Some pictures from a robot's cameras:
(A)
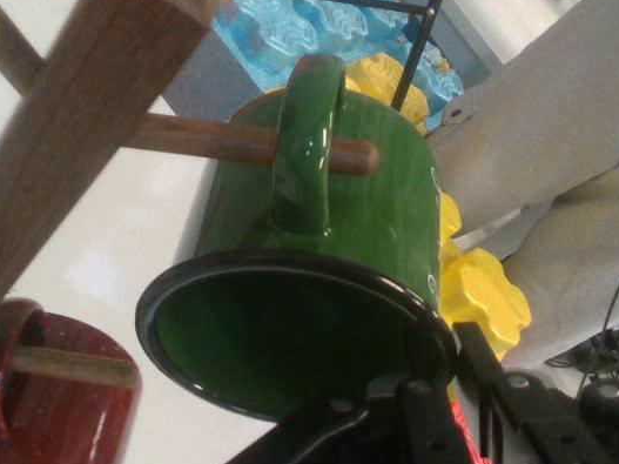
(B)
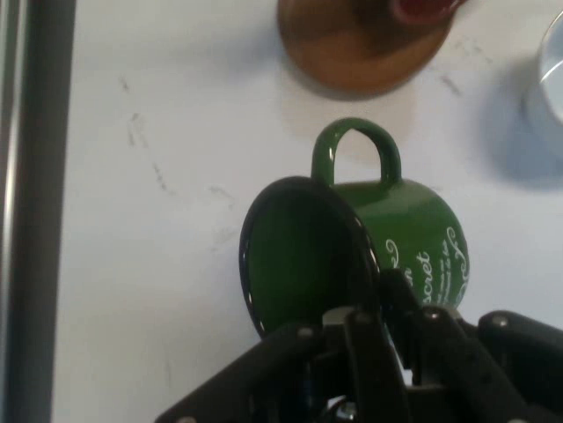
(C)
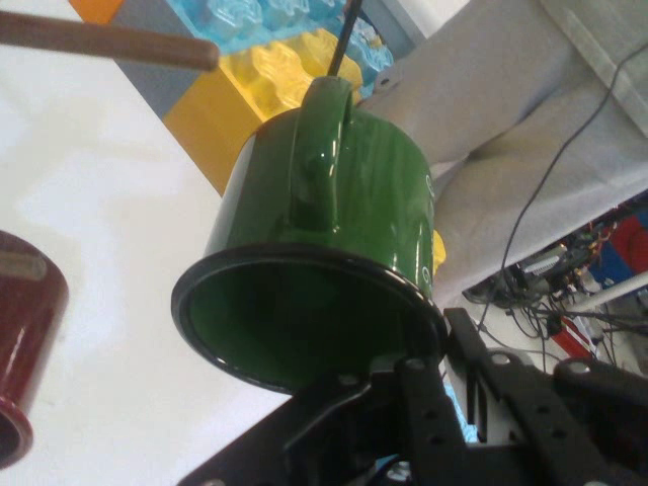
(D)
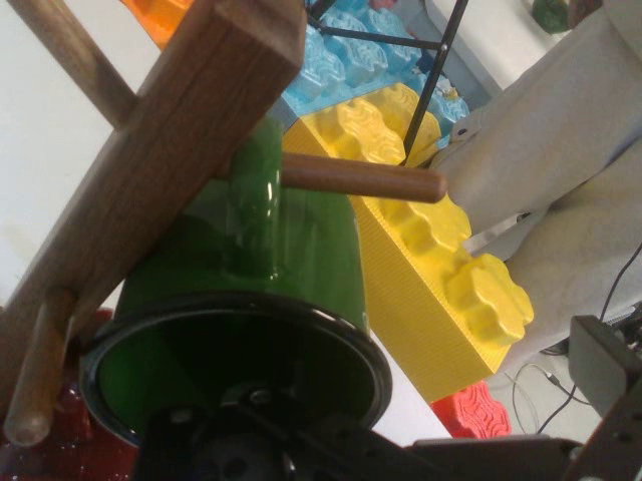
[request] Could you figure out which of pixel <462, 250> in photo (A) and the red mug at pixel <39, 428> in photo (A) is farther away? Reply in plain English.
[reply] The farther one is pixel <462, 250> in photo (A).
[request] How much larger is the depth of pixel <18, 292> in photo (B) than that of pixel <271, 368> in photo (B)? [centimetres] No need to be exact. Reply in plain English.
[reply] Around 40 cm, I think.
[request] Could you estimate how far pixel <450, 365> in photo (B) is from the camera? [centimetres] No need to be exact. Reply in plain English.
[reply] I'd say 11 cm.
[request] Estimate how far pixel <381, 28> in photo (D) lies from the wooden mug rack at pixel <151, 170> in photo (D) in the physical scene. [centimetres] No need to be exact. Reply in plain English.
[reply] I get 103 cm.
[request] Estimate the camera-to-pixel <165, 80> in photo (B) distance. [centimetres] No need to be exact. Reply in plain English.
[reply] The depth is 49 cm.
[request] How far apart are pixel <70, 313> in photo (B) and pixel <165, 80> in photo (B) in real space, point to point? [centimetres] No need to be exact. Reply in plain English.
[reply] I'd say 23 cm.
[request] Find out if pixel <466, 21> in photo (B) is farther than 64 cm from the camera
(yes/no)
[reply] No
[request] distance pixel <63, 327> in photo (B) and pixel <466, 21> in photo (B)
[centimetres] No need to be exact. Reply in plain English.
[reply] roughly 44 cm
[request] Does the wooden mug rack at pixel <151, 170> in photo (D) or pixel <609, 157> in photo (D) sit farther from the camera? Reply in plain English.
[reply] Pixel <609, 157> in photo (D) lies farther out.
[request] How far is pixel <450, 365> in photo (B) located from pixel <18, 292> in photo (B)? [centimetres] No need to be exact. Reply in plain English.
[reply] About 50 cm apart.
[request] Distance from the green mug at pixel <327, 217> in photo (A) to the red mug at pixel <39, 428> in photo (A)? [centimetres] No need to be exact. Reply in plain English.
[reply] About 16 cm.
